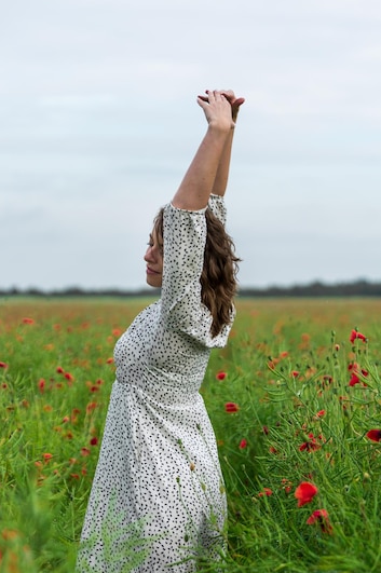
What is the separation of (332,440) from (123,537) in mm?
1075

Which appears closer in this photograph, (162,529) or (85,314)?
(162,529)

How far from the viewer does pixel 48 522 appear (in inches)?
84.7

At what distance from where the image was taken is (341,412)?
4.23 m

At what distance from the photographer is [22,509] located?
2.24 meters

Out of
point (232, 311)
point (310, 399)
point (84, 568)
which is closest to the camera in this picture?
point (84, 568)

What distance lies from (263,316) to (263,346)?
992 cm

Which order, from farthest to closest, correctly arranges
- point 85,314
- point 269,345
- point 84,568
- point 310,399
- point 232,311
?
point 85,314 > point 269,345 > point 310,399 > point 232,311 > point 84,568

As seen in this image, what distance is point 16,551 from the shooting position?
83.3 inches

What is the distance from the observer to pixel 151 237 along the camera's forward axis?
3199 mm

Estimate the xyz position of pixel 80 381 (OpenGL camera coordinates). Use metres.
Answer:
(-0.85, -0.74, -6.61)

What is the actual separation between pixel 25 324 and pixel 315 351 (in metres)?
3.10

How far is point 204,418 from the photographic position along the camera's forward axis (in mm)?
3355

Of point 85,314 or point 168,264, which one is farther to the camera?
point 85,314

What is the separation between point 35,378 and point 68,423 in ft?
2.95

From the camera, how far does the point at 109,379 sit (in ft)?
21.2

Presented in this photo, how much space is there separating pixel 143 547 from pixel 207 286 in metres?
0.95

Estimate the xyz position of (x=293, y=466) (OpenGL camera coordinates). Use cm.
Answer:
(43, -76, -361)

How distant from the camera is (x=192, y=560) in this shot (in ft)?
10.3

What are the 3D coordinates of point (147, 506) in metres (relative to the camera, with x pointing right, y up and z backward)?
(-0.15, -0.78, -3.05)

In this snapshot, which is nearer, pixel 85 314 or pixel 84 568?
pixel 84 568

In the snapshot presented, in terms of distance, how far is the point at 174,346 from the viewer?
10.1 feet

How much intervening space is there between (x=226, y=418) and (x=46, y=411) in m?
1.25
